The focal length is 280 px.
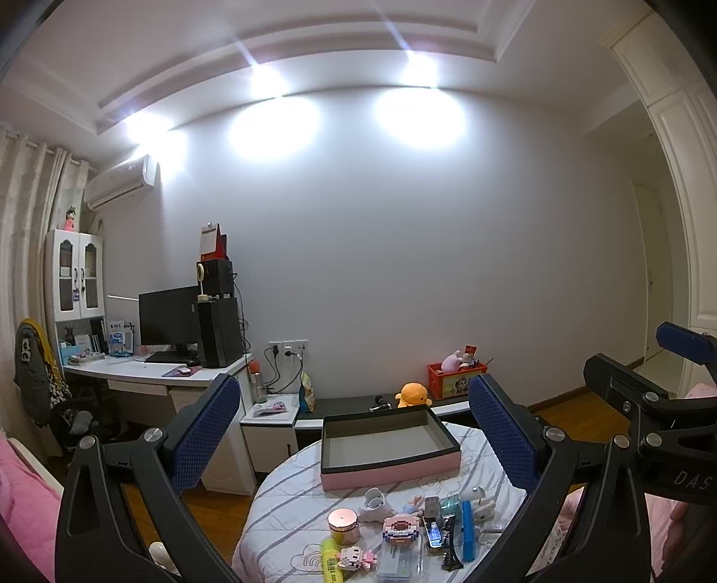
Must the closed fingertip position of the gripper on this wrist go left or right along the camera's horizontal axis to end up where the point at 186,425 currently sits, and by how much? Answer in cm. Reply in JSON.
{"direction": "left", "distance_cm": 5.4}

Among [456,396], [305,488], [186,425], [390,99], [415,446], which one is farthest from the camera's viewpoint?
[390,99]

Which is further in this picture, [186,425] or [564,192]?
[564,192]

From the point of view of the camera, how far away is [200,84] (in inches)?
49.40

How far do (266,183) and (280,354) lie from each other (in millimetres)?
1100

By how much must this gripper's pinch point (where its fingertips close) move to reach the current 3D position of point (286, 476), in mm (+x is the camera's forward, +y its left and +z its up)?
(348, 138, -346)

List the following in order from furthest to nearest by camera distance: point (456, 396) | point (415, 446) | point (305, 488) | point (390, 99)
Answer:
point (390, 99) → point (456, 396) → point (415, 446) → point (305, 488)

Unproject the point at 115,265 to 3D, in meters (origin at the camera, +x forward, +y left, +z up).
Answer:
(1.644, 1.952, 0.249)

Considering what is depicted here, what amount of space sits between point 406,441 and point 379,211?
1.363 metres

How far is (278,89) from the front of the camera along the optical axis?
1.540m

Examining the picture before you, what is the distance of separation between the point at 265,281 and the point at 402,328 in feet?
2.903

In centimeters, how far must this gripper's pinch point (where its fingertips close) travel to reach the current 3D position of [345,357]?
155.7

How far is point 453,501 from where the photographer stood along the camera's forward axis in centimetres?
32.0

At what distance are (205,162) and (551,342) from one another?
9.472 feet

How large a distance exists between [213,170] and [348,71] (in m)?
1.176

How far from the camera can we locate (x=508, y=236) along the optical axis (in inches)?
65.05

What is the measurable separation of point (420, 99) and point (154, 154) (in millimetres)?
2165

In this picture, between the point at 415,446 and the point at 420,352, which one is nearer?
the point at 415,446

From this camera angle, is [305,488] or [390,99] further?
[390,99]

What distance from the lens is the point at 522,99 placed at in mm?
1595

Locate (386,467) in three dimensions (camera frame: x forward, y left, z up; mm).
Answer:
(444, -66, -322)

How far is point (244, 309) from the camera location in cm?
164.2

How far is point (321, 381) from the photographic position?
165.1 cm

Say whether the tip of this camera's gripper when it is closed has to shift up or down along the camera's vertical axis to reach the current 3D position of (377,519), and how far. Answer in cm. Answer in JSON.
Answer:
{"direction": "down", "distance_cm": 32.4}

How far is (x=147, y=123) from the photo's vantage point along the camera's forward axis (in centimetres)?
142.3

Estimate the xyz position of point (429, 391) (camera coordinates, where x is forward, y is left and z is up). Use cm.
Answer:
(157.8, -47.6, -59.0)

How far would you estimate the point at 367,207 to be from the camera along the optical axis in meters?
1.639
